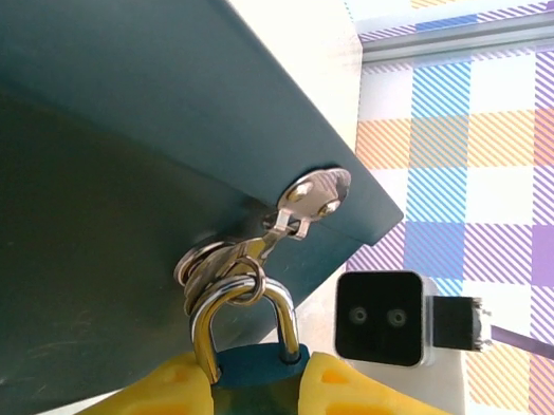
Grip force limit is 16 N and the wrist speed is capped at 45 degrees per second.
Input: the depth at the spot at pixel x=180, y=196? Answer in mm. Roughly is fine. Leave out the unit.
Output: 80
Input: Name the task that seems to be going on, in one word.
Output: Locking
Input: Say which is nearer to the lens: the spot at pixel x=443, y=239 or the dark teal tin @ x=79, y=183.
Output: dark teal tin @ x=79, y=183
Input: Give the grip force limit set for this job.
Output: 16 N
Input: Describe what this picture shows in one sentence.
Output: Yellow gripper fingers hold a padlock with a metal shackle at the latch of a dark teal metal box, with a small black device on a cable and a colourful checked pattern nearby.
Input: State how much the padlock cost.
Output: Can't tell from the photo.
